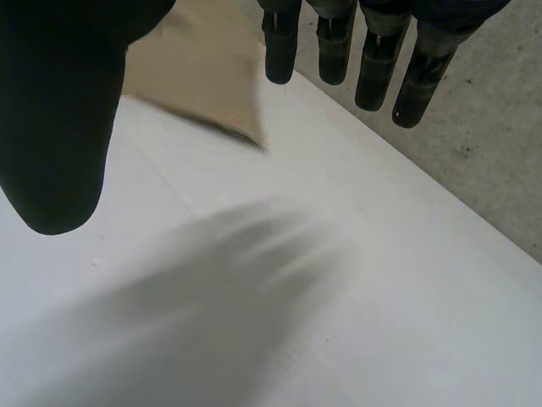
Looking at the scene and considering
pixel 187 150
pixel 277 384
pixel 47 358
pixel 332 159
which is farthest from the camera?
pixel 332 159

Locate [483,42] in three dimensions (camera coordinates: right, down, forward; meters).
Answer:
(0.363, -0.265, 0.555)

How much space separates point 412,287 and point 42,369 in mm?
275

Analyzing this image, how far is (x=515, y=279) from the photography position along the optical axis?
444 mm

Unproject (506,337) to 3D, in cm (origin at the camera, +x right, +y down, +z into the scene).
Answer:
(22.8, 13.0, 31.5)

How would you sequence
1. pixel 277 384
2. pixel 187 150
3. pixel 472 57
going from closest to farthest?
pixel 277 384
pixel 187 150
pixel 472 57

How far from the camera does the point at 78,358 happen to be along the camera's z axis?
0.451ft

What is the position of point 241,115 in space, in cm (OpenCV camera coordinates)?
(-3.1, -10.0, 39.4)

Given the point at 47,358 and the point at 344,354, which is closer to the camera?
the point at 47,358

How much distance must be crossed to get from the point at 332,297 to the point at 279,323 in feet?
0.183

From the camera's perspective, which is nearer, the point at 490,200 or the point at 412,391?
the point at 412,391

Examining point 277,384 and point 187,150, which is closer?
point 277,384

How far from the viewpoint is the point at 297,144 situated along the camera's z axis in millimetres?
417

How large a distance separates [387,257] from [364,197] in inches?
3.85

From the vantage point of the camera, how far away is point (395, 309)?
0.856ft

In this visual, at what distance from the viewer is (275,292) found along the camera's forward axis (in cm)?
21.6

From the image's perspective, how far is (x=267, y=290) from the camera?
0.215 meters

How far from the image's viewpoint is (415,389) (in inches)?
8.27

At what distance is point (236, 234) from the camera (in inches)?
9.43

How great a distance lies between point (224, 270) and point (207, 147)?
0.138 meters

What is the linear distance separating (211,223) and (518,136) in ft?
1.868

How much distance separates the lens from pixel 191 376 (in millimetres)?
153

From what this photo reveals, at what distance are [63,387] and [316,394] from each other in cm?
11.9
